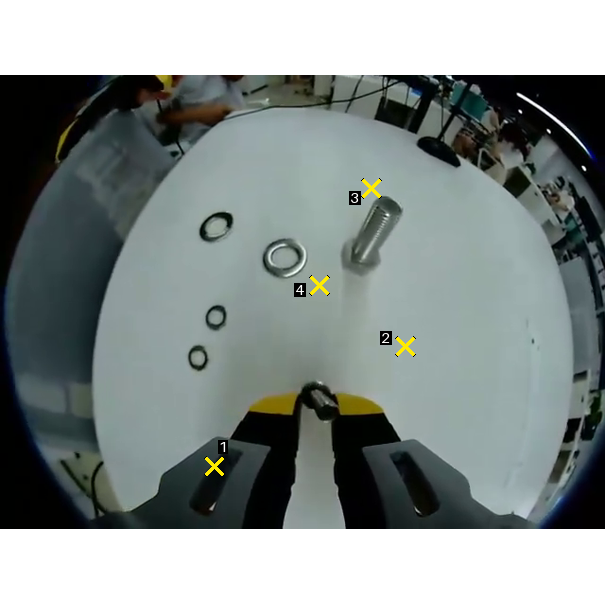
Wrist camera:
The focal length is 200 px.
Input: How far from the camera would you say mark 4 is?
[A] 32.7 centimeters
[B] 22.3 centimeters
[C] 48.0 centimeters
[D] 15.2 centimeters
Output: [D] 15.2 centimeters
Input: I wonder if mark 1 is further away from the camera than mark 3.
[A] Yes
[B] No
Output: [B] No
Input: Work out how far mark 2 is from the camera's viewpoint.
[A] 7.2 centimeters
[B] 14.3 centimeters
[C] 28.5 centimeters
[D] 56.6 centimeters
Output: [B] 14.3 centimeters
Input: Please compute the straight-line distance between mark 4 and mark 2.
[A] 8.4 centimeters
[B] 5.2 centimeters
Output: [A] 8.4 centimeters
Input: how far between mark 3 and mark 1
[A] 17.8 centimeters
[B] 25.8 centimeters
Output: [B] 25.8 centimeters
